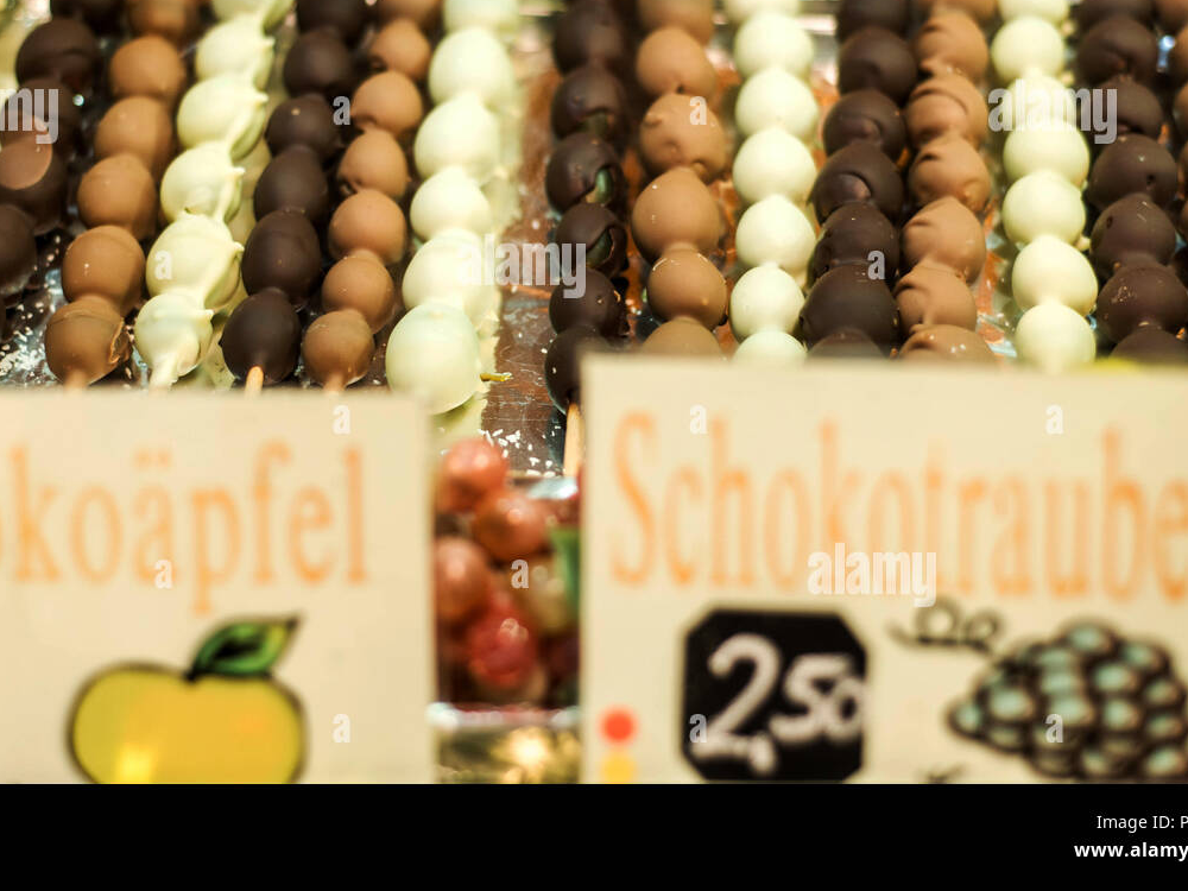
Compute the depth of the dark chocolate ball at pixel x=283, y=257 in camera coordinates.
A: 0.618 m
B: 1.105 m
A
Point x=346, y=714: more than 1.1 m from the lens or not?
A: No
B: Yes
A
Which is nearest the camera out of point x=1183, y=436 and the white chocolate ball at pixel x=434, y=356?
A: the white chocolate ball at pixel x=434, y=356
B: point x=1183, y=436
B
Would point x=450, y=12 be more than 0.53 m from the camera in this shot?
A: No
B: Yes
B
